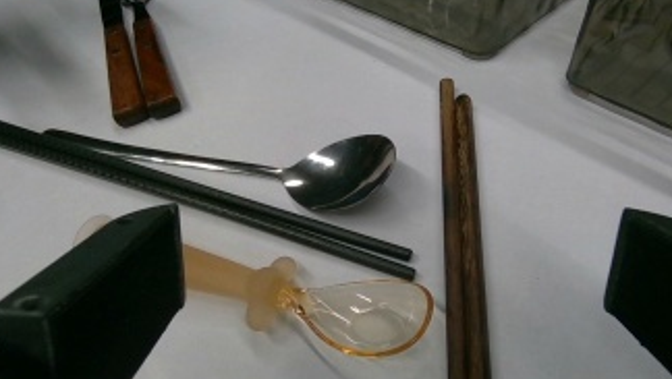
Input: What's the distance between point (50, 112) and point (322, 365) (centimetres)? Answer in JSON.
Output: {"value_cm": 21.0}
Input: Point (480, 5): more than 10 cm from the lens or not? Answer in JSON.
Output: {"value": true}
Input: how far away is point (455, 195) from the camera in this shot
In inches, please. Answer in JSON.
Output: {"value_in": 6.7}
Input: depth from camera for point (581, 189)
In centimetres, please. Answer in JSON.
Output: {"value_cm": 16.7}
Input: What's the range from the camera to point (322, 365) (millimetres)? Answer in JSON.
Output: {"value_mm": 139}
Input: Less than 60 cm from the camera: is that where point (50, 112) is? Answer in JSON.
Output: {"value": true}
